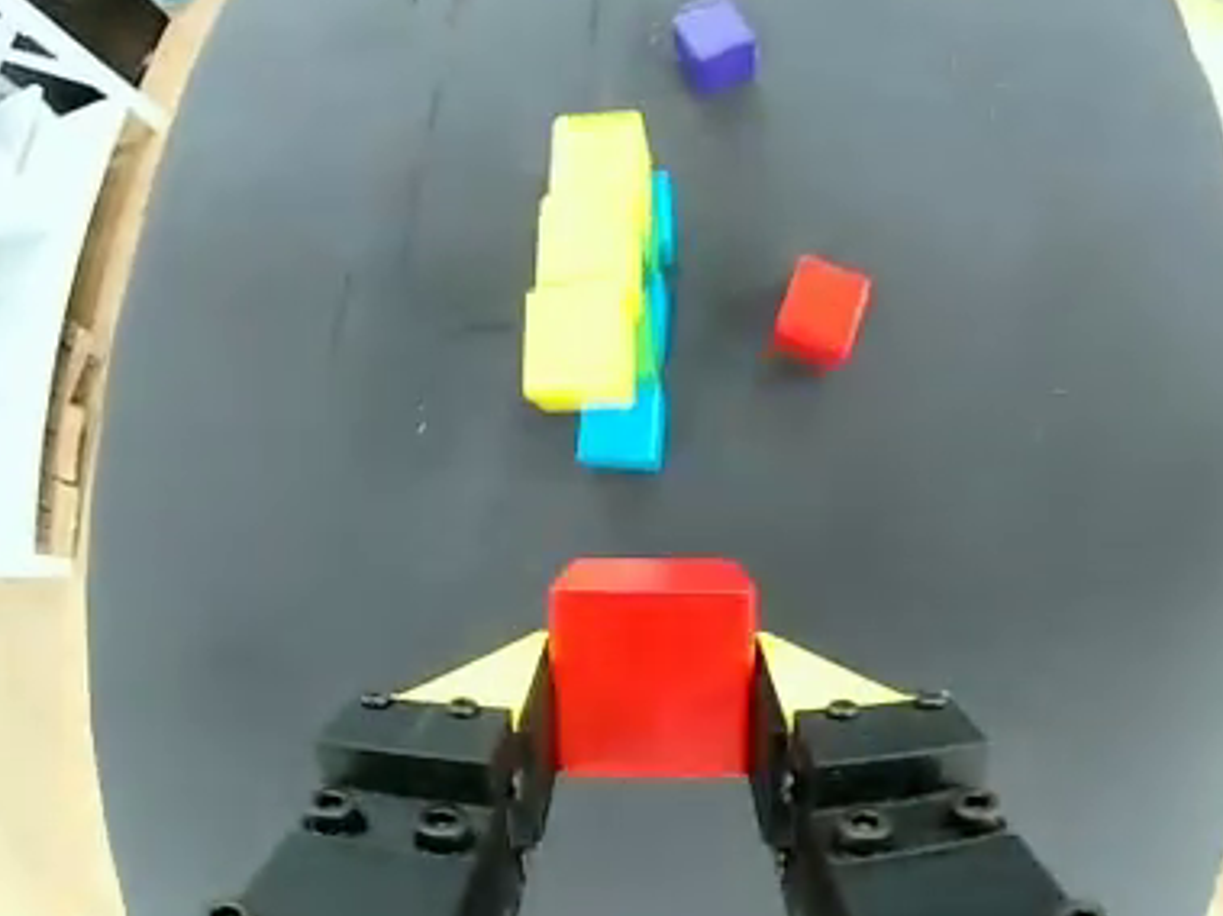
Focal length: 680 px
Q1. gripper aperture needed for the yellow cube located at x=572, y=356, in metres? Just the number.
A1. 0.034

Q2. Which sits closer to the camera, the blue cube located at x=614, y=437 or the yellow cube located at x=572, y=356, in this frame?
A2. yellow cube

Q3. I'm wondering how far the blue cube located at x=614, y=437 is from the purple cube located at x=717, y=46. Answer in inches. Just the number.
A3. 7.3

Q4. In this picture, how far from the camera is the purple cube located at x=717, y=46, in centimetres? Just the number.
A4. 28.8

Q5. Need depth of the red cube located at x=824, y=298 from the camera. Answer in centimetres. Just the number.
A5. 26.0

